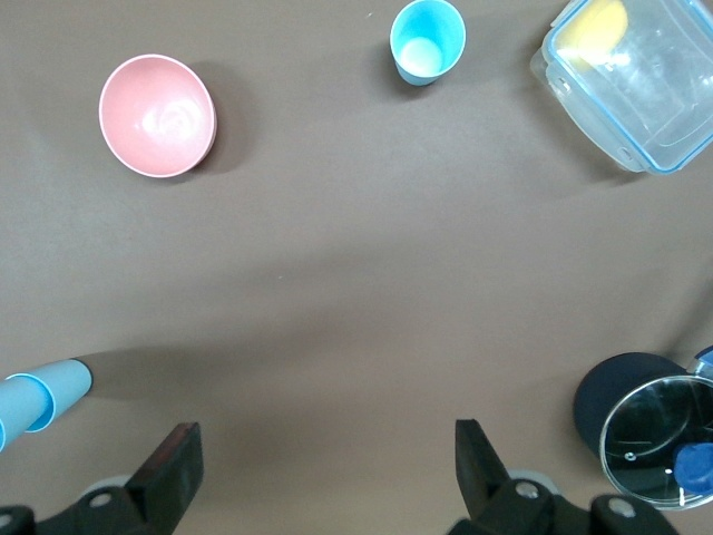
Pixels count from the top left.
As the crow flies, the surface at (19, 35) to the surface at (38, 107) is 0.085 meters.
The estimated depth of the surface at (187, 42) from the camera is 0.523 meters.
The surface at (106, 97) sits 0.479 meters from the camera.
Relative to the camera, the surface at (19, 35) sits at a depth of 0.532 meters.
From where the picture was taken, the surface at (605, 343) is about 0.566 meters away.
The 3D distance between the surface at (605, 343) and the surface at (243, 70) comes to 0.581 meters.
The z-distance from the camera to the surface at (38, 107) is 0.547 meters.
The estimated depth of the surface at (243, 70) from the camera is 0.526 meters.
